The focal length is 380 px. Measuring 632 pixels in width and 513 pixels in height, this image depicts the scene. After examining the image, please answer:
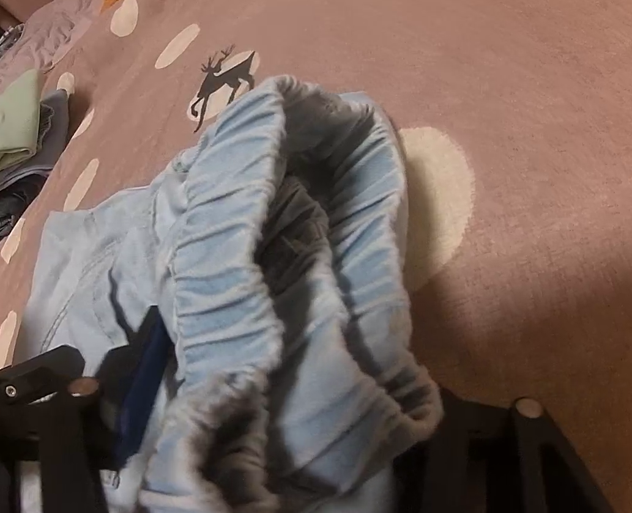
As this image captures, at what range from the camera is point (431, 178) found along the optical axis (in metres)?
0.12

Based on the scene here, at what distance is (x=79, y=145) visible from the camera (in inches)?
15.24

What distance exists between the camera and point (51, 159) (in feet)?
1.35

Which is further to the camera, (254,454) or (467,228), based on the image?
(467,228)

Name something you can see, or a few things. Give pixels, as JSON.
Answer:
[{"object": "elastic waistband", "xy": [285, 279]}]

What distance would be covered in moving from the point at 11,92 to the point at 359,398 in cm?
59.6

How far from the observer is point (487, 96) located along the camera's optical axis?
12.2cm

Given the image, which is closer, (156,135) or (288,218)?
(288,218)

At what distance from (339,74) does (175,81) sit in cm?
20.3

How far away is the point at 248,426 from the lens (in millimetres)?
74

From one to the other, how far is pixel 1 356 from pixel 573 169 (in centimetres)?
45.3

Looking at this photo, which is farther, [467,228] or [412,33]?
[412,33]

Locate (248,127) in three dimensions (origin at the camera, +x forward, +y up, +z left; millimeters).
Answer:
(96, 35, 18)

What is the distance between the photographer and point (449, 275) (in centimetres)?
10.7

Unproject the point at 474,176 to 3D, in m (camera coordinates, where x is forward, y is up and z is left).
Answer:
(0.114, 0.025, -0.053)

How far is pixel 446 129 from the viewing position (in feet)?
0.42

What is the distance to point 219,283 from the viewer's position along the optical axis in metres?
0.08

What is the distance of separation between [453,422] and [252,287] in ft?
0.18
